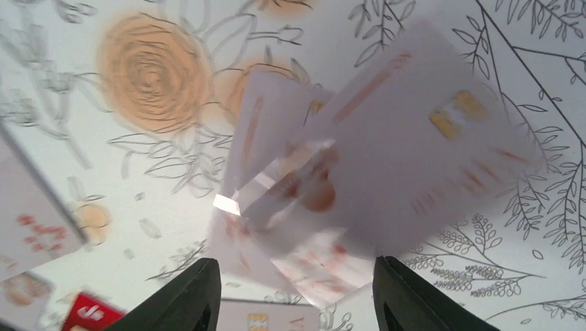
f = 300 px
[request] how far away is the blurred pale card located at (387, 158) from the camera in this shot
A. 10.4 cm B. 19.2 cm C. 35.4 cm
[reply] A. 10.4 cm
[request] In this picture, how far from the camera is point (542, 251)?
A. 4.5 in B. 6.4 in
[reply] A. 4.5 in
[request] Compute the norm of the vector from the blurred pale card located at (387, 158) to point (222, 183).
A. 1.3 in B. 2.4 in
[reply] B. 2.4 in
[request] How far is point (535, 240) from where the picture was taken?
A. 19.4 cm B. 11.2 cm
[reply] B. 11.2 cm
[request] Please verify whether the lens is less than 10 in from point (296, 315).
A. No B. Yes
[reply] B. Yes
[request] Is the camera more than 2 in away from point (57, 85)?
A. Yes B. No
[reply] A. Yes
